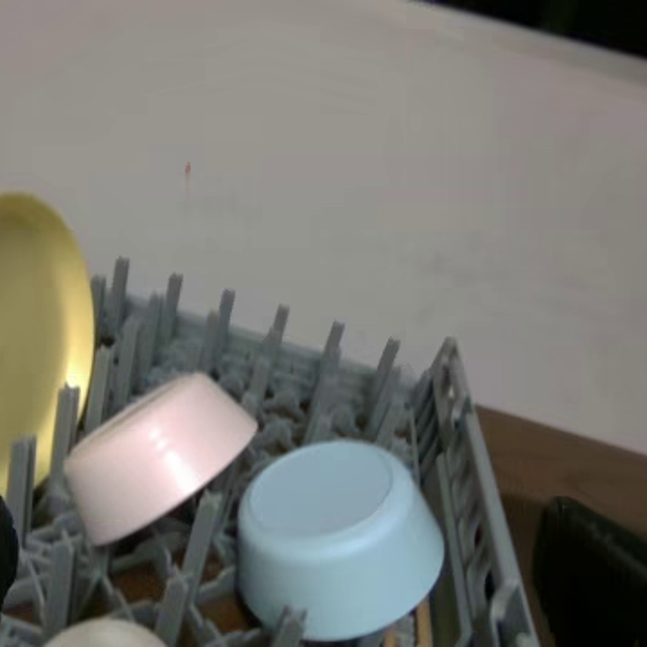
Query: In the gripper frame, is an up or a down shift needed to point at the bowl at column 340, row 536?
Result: down
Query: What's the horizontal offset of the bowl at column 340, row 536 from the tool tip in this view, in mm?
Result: 37 mm to the right
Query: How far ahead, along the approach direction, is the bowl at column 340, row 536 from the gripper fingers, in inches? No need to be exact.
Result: ~6 in
